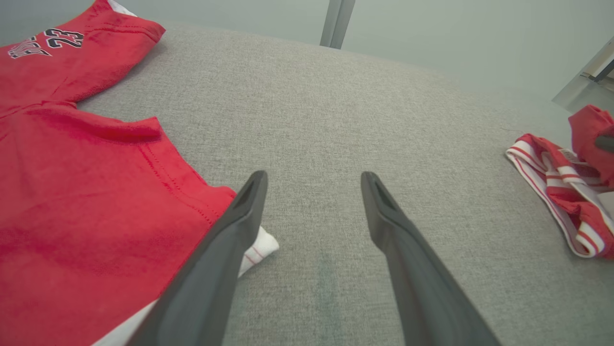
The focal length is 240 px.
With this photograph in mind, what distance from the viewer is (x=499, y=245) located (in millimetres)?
181

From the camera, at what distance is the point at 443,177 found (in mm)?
212

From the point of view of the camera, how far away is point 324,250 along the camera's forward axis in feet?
0.49

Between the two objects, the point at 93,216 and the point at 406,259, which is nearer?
the point at 406,259

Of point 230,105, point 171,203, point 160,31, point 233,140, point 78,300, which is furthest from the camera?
point 160,31

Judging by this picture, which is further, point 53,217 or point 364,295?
point 364,295

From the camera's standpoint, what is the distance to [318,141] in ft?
0.68

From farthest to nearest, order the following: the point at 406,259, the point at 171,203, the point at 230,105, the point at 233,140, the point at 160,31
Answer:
the point at 160,31, the point at 230,105, the point at 233,140, the point at 171,203, the point at 406,259

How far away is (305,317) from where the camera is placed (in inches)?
5.03

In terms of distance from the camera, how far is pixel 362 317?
5.27 inches

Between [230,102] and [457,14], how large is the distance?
0.80 meters

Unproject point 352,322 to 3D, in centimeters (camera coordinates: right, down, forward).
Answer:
(2.6, 8.9, 13.1)

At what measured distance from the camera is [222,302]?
0.212 feet

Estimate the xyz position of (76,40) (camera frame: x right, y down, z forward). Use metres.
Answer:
(-0.227, -0.123, 0.216)

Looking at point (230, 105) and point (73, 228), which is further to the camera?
point (230, 105)

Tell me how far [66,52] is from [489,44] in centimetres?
103.4

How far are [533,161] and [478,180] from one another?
0.09 m

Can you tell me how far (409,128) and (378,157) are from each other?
0.228ft

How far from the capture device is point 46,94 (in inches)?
6.45

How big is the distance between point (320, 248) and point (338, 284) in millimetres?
24

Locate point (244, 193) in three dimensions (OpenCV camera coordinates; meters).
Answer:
(-0.024, 0.011, 0.089)

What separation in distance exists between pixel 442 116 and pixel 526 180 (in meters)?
0.11

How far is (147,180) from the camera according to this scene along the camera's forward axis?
0.14m
